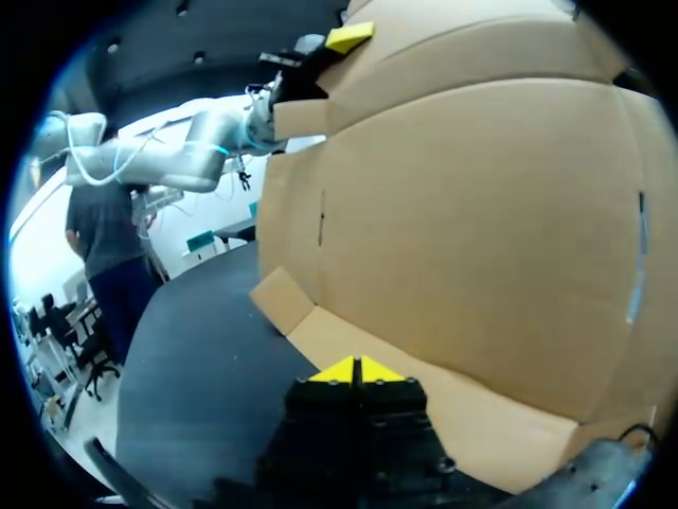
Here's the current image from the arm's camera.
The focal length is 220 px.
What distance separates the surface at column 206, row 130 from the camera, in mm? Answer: 254 millimeters
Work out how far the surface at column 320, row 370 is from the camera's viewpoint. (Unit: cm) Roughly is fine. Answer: 13 centimeters
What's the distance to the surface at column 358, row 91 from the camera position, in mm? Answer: 124 millimeters
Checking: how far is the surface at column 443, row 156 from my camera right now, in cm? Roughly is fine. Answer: 9 centimeters
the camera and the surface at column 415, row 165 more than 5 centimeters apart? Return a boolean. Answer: True
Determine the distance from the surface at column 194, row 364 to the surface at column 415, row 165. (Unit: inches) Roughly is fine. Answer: 9 inches
